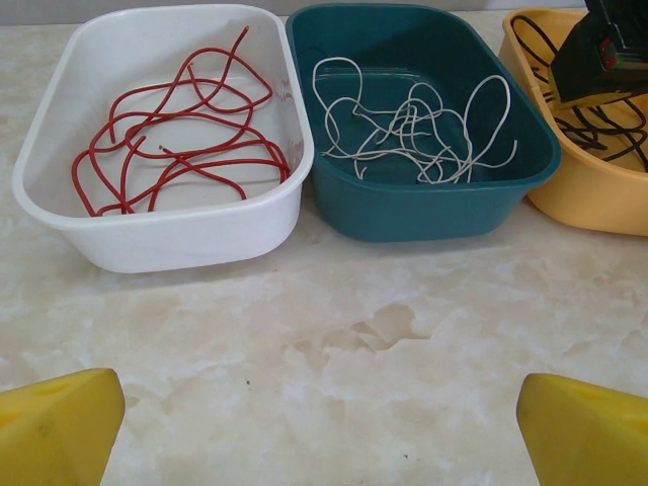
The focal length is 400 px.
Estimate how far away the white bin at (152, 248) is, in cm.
22.5
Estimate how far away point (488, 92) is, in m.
0.32
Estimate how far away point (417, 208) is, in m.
0.23
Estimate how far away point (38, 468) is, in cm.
6.9
